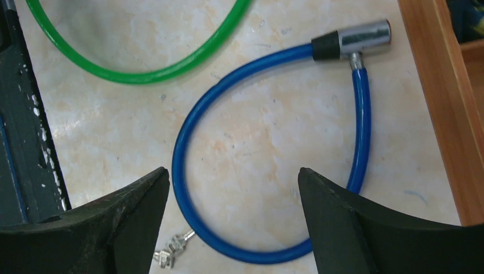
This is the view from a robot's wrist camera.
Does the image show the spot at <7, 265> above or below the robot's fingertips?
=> below
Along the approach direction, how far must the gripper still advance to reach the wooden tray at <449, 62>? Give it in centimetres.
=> about 6.4 centimetres
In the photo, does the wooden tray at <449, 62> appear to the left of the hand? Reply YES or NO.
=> NO
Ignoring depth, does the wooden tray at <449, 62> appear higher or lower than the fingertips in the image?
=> higher
